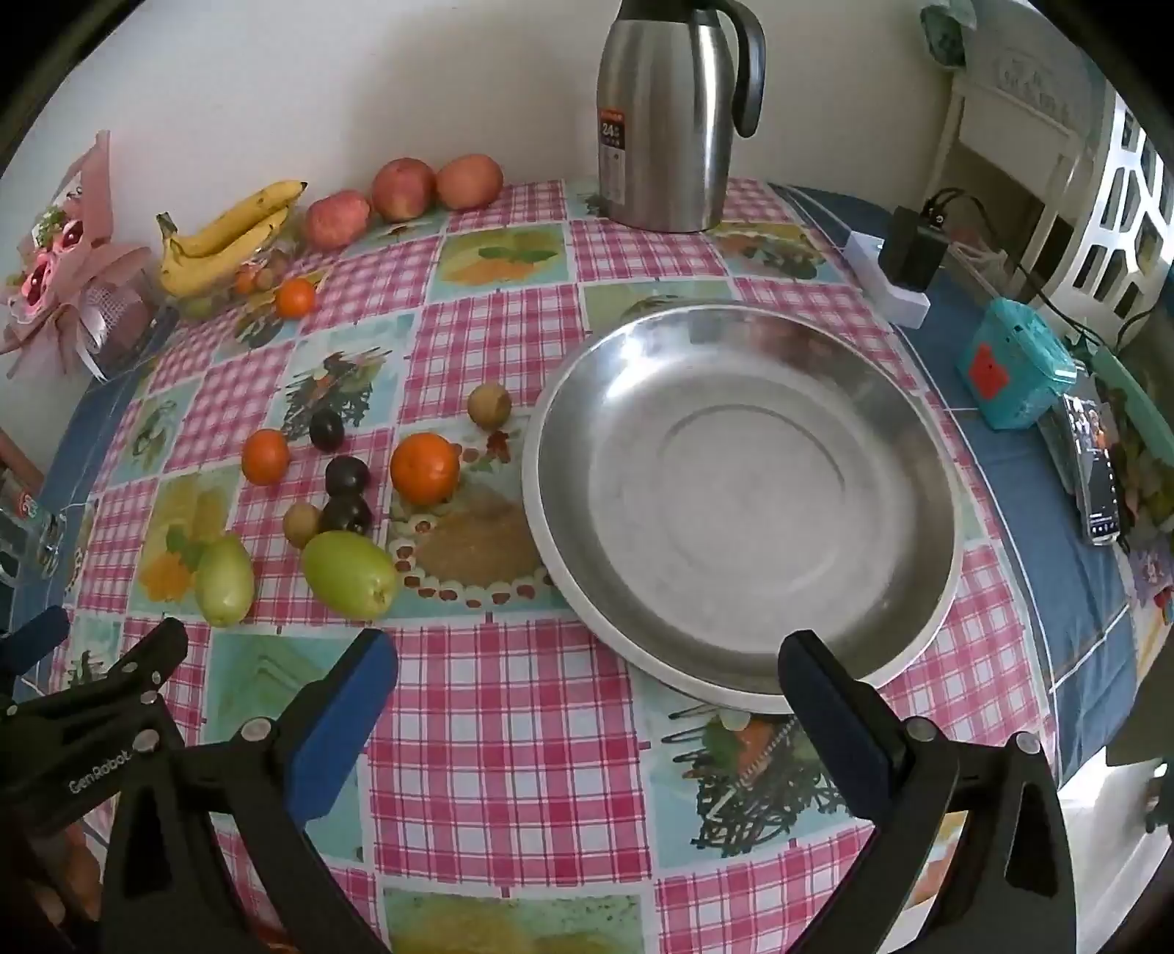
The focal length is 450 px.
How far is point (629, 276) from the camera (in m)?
0.322
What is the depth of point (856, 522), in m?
0.216
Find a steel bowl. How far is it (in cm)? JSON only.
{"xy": [731, 481], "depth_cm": 23.2}
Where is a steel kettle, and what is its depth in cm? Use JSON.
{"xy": [654, 137], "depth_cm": 28.3}
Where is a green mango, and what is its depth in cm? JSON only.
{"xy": [348, 571], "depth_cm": 18.1}
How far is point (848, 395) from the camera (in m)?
0.245
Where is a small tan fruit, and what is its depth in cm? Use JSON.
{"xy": [491, 405], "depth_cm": 23.9}
